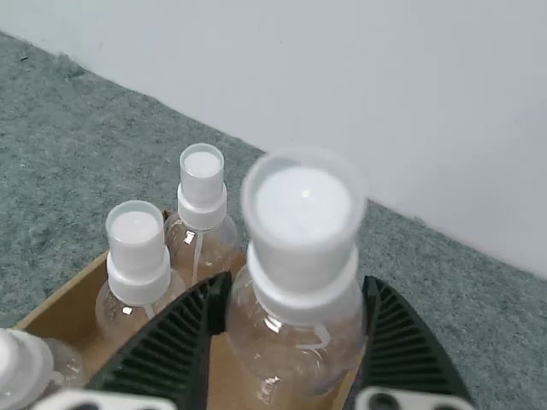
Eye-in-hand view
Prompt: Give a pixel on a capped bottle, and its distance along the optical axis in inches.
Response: (298,248), 3.0 inches

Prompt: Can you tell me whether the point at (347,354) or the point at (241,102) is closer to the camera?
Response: Closer: the point at (347,354)

